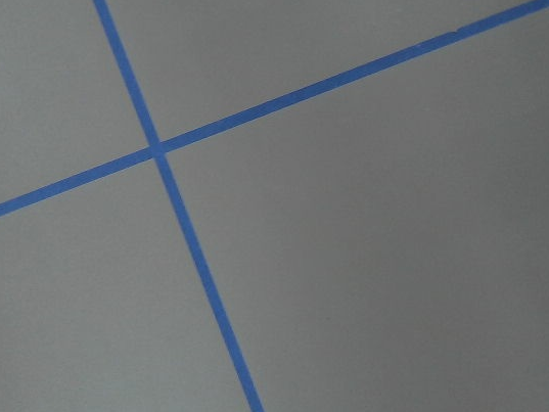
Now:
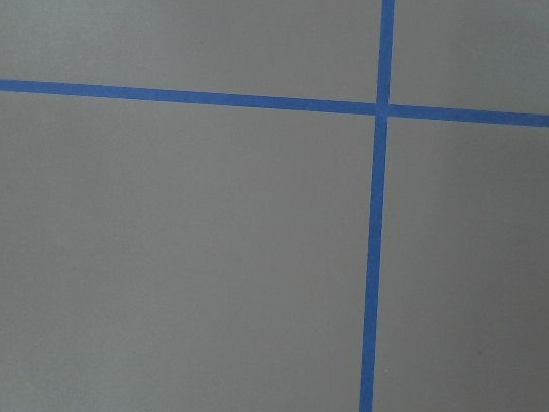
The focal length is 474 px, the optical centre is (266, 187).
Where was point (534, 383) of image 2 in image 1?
[433, 298]
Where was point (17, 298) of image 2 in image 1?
out of view
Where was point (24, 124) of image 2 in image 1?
out of view
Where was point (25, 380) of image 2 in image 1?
out of view
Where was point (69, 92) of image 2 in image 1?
out of view
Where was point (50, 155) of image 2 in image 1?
out of view
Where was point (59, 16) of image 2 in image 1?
out of view
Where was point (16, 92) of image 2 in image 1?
out of view
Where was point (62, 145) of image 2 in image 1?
out of view
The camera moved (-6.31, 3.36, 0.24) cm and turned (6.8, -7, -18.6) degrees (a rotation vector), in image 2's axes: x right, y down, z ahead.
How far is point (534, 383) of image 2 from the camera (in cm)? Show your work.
Match in image 1: (433, 298)
Lens distortion: small
With the camera's turn undone = (433, 298) rotated by (-6.8, 7, 18.6) degrees = (450, 428)
Shift in x = 450 - 534 = -84 px
Pixels from centre = 450 - 266 = 184 px
Depth = (focal length · move right - pixels from centre · move ahead) / shift = (474 · (-6.31) - 184 · 0.24) / (-84) = (-2990.94 - 44.16) / (-84) = -3035.1 / (-84) = 36.1 cm
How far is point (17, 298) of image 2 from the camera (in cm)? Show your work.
Match in image 1: out of view, so can't triangulate
Depth ≈ 37.9 cm
